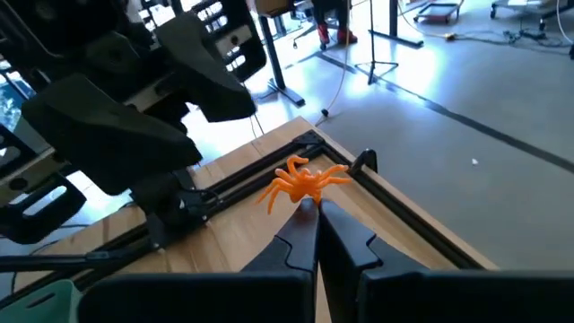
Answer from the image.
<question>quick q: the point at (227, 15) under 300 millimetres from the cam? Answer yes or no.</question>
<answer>yes</answer>
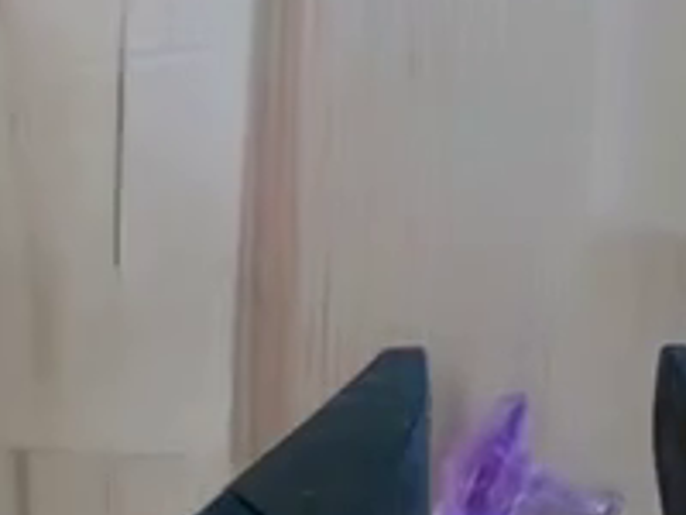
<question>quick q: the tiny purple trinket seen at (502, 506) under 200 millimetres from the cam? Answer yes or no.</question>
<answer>yes</answer>
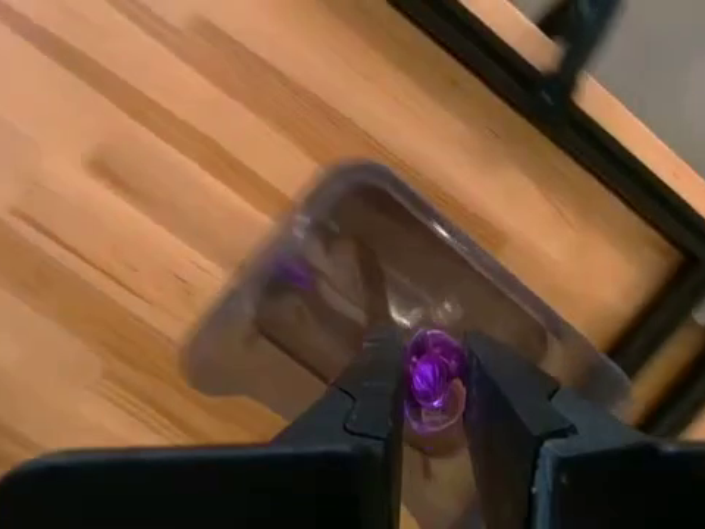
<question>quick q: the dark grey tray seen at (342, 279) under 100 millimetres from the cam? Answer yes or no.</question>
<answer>no</answer>
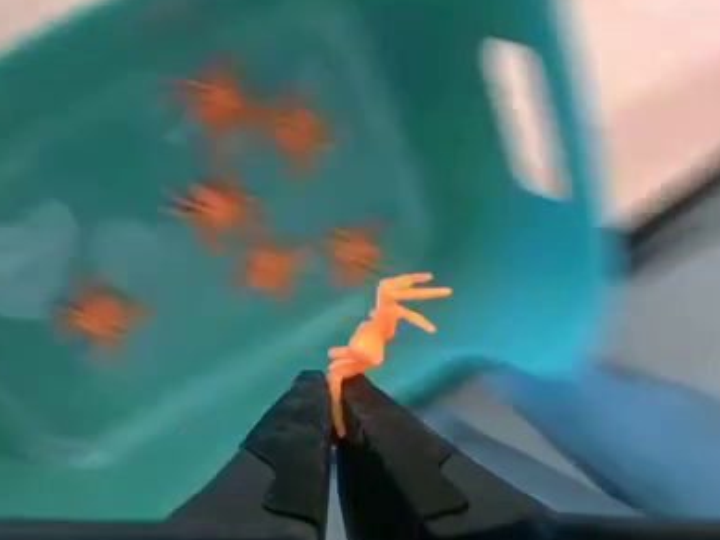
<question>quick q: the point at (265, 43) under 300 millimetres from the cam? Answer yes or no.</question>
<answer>yes</answer>
